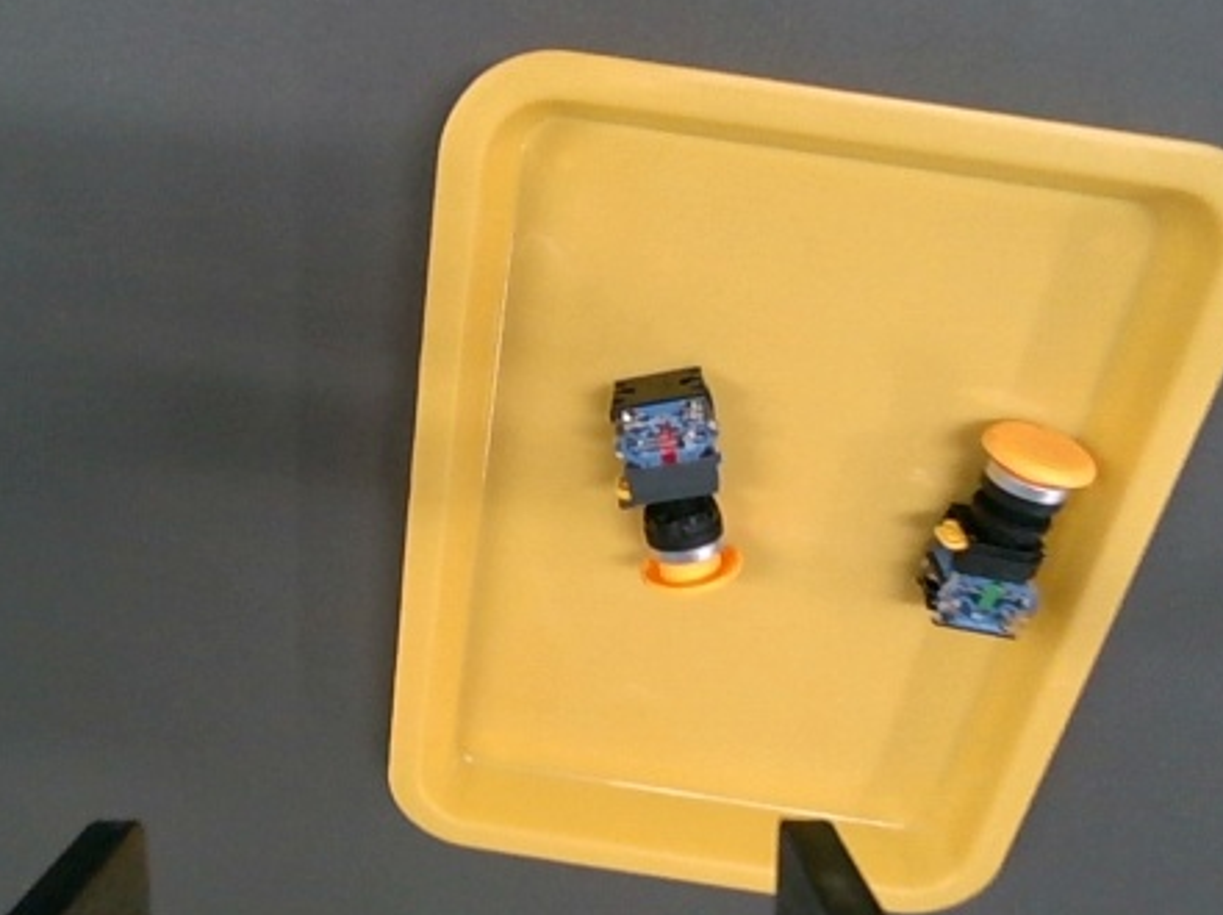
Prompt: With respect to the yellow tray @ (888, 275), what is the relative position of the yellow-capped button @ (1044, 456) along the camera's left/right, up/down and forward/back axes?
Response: 54 mm to the right, 64 mm down and 2 mm back.

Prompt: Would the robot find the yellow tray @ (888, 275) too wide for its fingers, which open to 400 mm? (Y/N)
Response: N.

